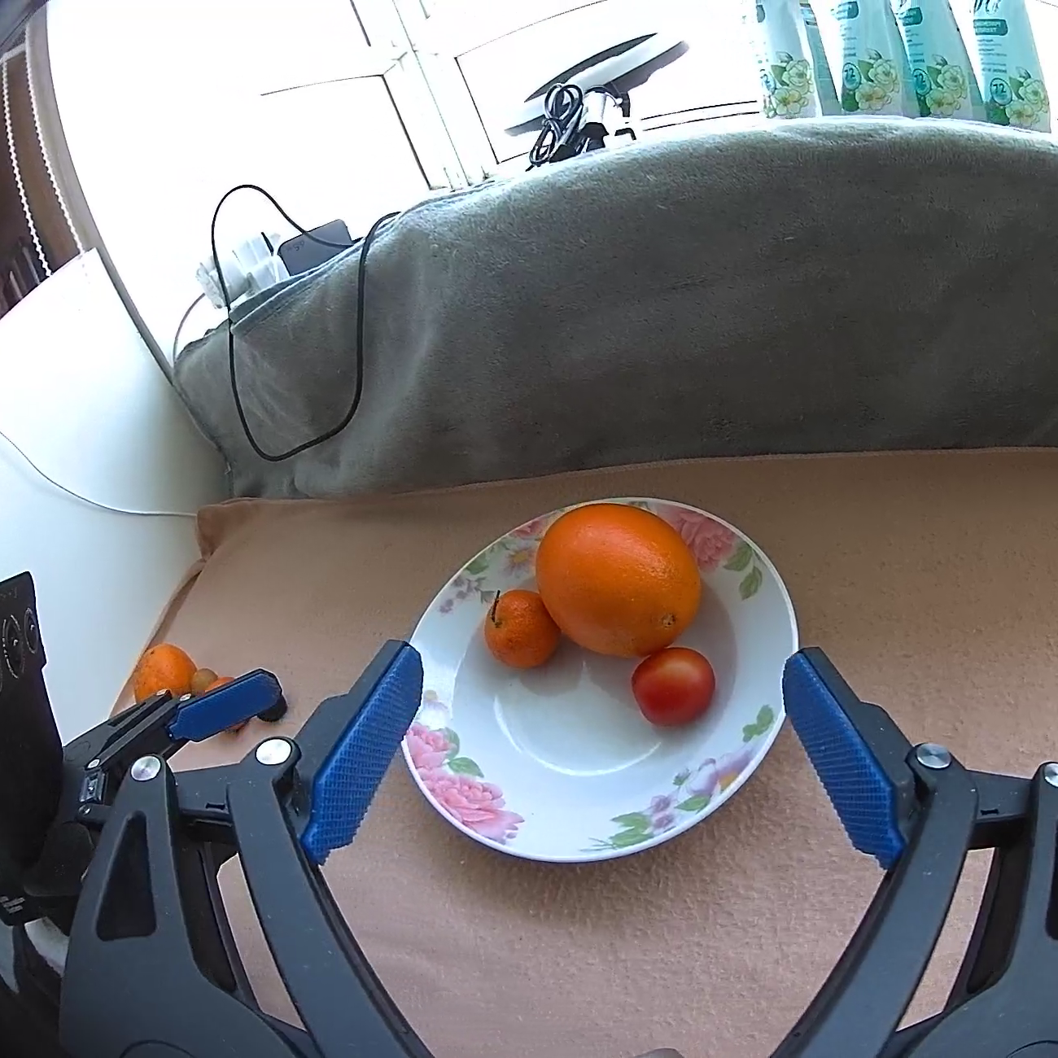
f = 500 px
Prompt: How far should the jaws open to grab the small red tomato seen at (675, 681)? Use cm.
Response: 3.2 cm

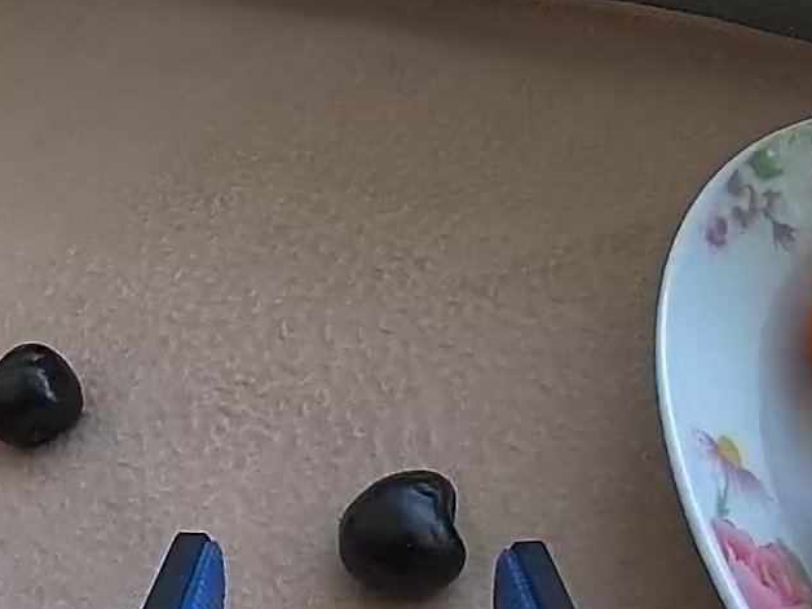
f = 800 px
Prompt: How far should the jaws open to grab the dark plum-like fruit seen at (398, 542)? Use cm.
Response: 2.2 cm

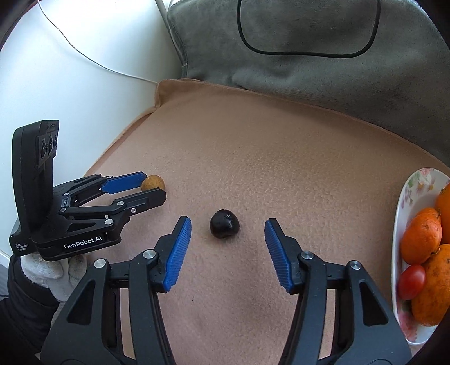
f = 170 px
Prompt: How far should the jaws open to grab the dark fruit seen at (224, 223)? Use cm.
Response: 2.4 cm

